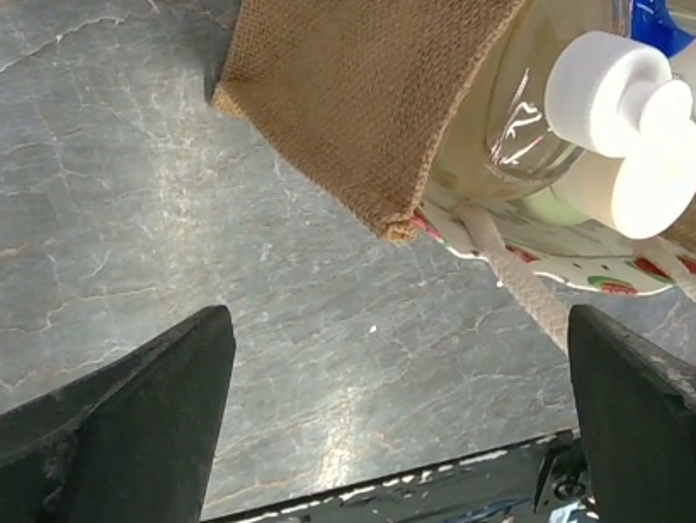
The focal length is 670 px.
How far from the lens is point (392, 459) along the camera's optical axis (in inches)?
18.54

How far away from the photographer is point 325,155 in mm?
222

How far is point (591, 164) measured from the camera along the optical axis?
0.712ft

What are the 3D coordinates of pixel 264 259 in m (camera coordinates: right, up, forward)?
(-0.043, 0.001, 0.350)

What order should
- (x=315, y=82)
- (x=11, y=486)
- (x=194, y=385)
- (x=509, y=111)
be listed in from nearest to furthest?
(x=11, y=486), (x=194, y=385), (x=509, y=111), (x=315, y=82)

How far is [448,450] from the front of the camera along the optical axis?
1.633 feet

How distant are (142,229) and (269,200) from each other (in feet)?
0.203

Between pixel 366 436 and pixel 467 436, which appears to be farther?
pixel 467 436

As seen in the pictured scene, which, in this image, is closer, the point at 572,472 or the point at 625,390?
the point at 625,390

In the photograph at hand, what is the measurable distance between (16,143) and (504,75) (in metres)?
0.199

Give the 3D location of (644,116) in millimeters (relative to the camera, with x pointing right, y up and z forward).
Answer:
(74, 36, 157)

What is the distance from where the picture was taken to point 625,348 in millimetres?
107

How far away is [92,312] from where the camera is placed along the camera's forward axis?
32.0 centimetres

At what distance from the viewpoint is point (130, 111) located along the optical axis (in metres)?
0.287

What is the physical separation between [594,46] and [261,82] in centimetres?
15.9

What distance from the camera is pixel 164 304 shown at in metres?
0.335

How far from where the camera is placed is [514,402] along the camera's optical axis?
0.511 m

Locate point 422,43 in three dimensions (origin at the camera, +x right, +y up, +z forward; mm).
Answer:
(22, 63, 189)

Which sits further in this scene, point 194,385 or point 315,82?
point 315,82

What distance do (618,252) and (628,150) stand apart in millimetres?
111

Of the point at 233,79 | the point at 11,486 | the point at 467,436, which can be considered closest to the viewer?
the point at 11,486

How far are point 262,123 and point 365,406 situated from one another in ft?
0.775

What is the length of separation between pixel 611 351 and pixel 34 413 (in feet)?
0.287
